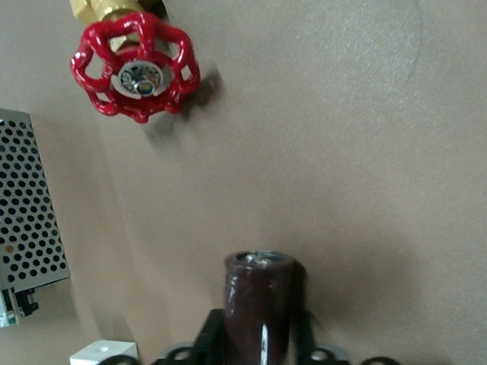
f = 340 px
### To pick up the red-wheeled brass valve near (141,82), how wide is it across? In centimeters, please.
4.7

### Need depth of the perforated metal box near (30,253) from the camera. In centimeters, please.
19.5

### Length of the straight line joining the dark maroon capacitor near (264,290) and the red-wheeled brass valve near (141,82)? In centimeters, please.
9.9

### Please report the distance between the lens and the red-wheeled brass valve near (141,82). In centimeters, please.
14.0

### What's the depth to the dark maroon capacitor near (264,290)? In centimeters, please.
13.4

